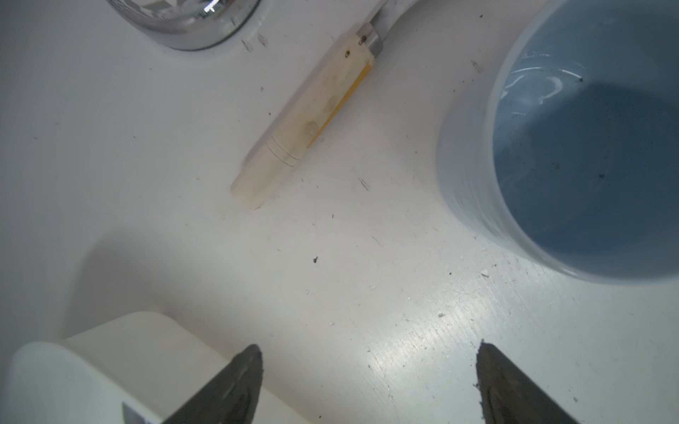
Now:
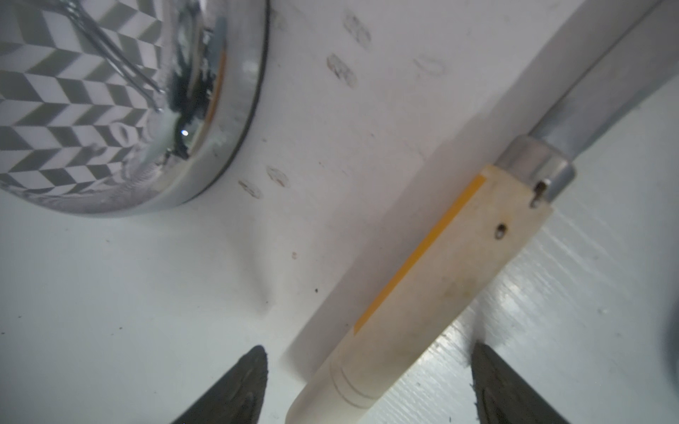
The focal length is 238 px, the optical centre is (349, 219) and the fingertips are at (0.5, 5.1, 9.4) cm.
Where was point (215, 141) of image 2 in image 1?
[232, 14]
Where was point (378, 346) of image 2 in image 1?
[291, 120]
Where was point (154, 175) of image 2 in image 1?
[188, 21]
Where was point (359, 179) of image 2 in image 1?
[302, 47]
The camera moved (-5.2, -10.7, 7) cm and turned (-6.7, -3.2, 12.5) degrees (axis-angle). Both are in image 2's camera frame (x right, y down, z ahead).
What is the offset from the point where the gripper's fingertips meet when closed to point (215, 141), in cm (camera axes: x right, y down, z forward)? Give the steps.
Same point in image 1: (232, 14)
Lens distortion: small, but non-square pixels can throw off triangulation
Depth by eye ≈ 7.8 cm
Right of the camera ≈ -4.4 cm
Down from the camera ≈ -2.4 cm
From the fingertips = (right, down, depth) - fingertips = (-4.4, -2.4, 7.8) - (0.5, 5.1, 9.4) = (-4.9, -7.5, -1.6) cm
Between the fingers? no
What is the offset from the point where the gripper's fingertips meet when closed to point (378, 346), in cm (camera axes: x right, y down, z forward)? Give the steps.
Same point in image 1: (291, 120)
Lens distortion: small, but non-square pixels can throw off triangulation
Depth by eye ≈ 7.7 cm
Right of the camera ≈ 0.9 cm
Down from the camera ≈ 3.9 cm
From the fingertips = (right, down, depth) - fingertips = (0.9, 3.9, 7.7) - (0.5, 5.1, 9.4) = (0.4, -1.2, -1.7) cm
Between the fingers? no
